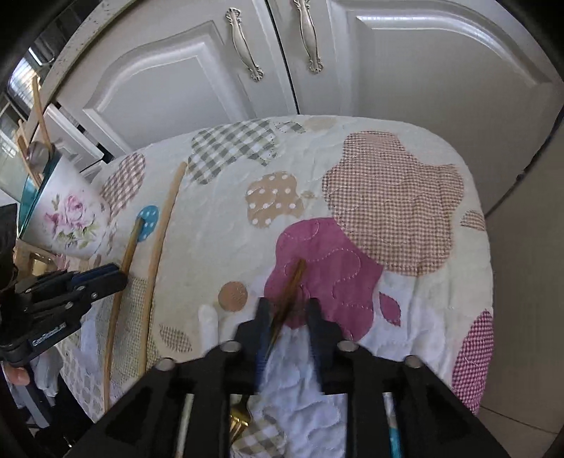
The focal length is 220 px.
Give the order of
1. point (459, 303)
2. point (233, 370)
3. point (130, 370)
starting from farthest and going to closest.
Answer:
1. point (130, 370)
2. point (459, 303)
3. point (233, 370)

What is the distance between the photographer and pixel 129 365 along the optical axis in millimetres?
141

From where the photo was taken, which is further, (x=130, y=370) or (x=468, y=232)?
(x=130, y=370)

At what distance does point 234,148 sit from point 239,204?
0.07m

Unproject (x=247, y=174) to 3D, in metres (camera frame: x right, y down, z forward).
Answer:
(-0.032, -0.065, 0.178)

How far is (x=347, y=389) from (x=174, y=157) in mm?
268

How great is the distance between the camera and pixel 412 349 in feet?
0.35

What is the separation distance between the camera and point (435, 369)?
0.10 meters

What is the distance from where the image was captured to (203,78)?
20.7cm

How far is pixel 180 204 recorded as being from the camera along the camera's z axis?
186mm

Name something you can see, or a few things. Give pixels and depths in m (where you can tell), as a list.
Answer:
- floral cup [67,215]
- gold fork [292,288]: 0.138 m

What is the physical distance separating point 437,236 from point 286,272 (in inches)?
4.34

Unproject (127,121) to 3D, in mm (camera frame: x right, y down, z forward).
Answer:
(-286, -235, 266)

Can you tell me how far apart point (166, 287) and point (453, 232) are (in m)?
0.23

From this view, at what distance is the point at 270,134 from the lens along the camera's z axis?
18.9 cm

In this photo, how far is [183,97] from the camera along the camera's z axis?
0.24 metres

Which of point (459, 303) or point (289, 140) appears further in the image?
point (289, 140)

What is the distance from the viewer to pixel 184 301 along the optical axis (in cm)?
15.1
